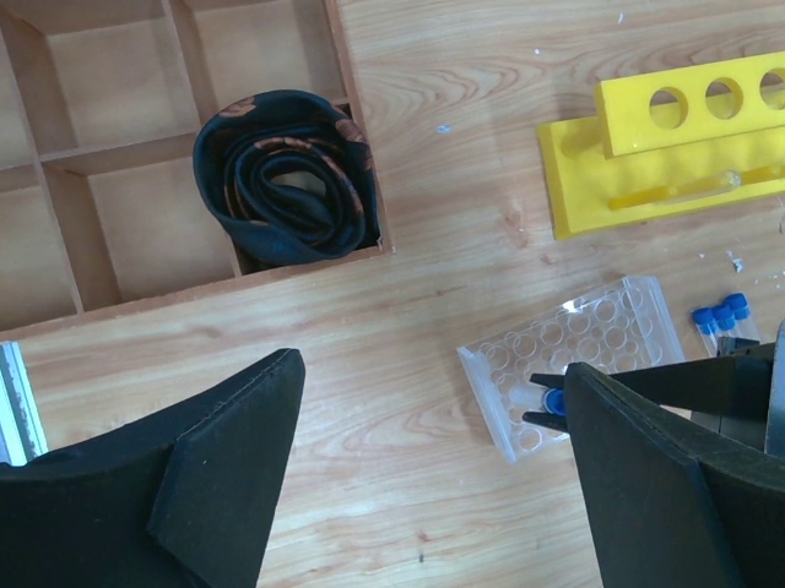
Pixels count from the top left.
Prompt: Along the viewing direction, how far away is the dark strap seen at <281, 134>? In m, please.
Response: Approximately 0.275m.

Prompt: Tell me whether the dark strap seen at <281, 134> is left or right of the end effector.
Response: Left.

